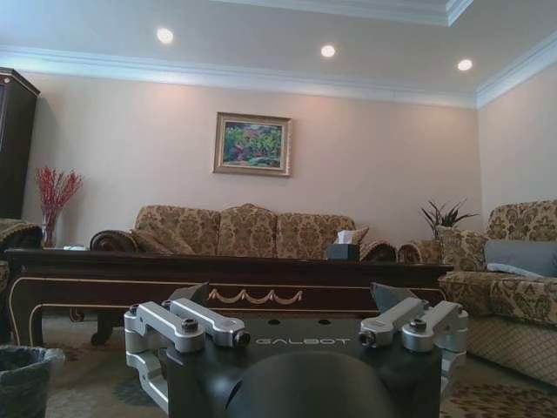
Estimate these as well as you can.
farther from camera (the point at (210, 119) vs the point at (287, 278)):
the point at (210, 119)
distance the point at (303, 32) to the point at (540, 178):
2.52 m
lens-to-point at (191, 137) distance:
3.51 m
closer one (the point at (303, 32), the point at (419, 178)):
the point at (303, 32)
